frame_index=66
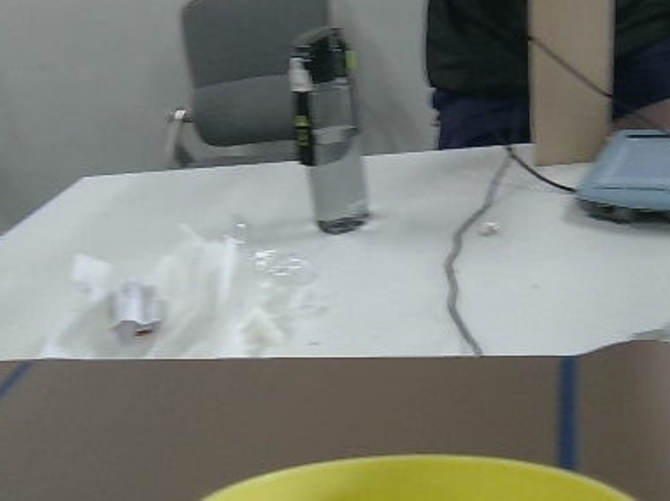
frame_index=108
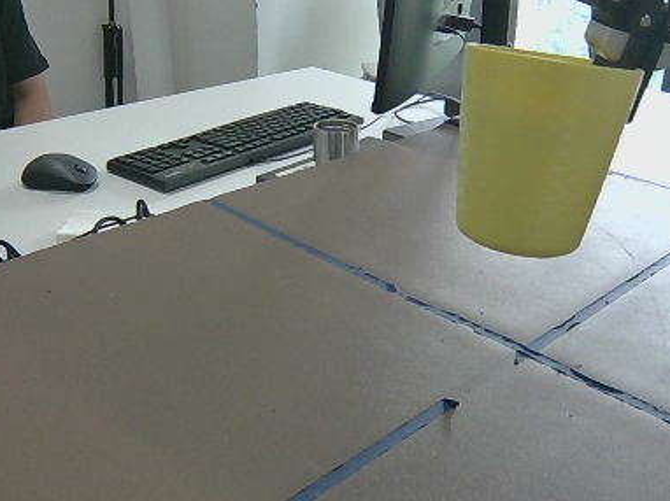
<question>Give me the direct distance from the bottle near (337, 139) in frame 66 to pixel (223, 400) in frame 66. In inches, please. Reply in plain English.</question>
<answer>The real-world distance between the bottle near (337, 139) in frame 66 and pixel (223, 400) in frame 66 is approximately 19.4 in.</answer>
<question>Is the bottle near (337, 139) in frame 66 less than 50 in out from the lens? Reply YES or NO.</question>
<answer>YES</answer>
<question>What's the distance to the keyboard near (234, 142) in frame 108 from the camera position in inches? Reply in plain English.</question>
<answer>The image puts the keyboard near (234, 142) in frame 108 at a depth of 50.4 in.</answer>
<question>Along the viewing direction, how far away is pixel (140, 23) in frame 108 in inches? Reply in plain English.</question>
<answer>The image puts pixel (140, 23) in frame 108 at a depth of 102.5 in.</answer>
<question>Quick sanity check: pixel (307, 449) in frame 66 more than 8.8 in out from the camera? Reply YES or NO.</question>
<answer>YES</answer>
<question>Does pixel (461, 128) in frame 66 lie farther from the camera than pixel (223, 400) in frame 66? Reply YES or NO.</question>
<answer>YES</answer>
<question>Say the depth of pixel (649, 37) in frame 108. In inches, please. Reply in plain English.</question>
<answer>The depth of pixel (649, 37) in frame 108 is 14.1 in.</answer>
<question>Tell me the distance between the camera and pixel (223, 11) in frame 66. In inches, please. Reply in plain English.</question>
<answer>The distance between the lens and pixel (223, 11) in frame 66 is 94.2 in.</answer>
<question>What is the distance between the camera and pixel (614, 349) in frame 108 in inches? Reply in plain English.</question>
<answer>The image puts pixel (614, 349) in frame 108 at a depth of 23.6 in.</answer>
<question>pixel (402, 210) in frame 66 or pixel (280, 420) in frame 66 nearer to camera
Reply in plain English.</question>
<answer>Weighing pixel (402, 210) in frame 66 against pixel (280, 420) in frame 66 for camera distance, the nearer is pixel (280, 420) in frame 66.</answer>
